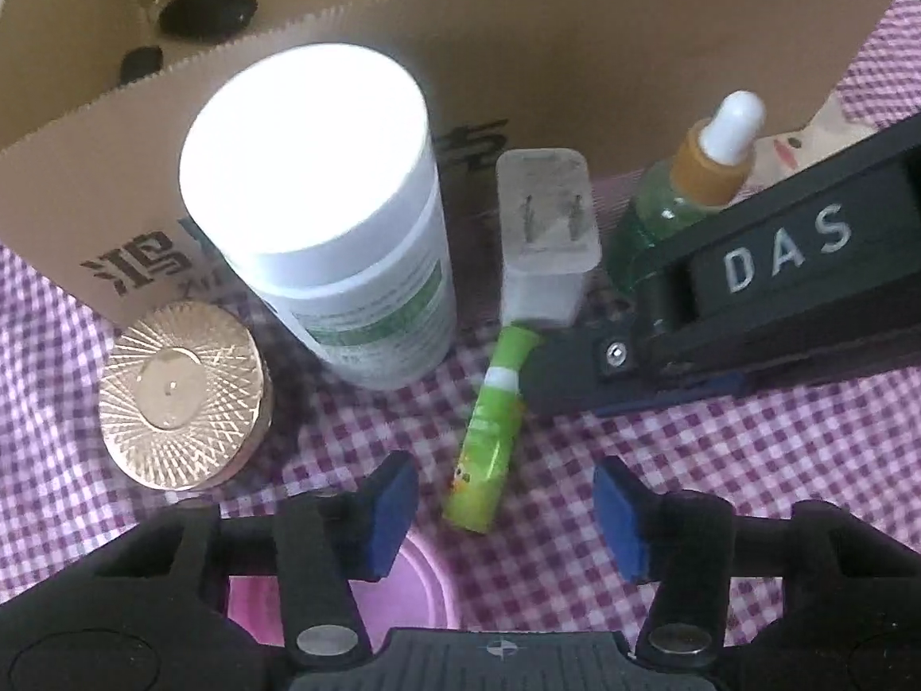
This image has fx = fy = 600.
Starting at the gold-lidded jar in the picture, which direction, right or left, leads horizontally to the green tube? Right
If objects were handed over in order from the top of the image to the bottom, which of the pink round lid or the gold-lidded jar would be handed over last? The pink round lid
Would a block dropped immediately to the image-left of the upright white plug adapter crowd the space between the upright white plug adapter and the gold-lidded jar? Yes
If the upright white plug adapter were nudged slightly to the left from the camera's view, would the upright white plug adapter and the tall white bottle at column 319, row 200 end up further apart or closer together? Closer together
Should someone behind the camera, looking the same way, grab the tall white bottle at column 319, row 200 with their right or left hand if they want to reach across their body? Right
Does the upright white plug adapter fall short of being as far from the camera as the tall white bottle at column 319, row 200? No
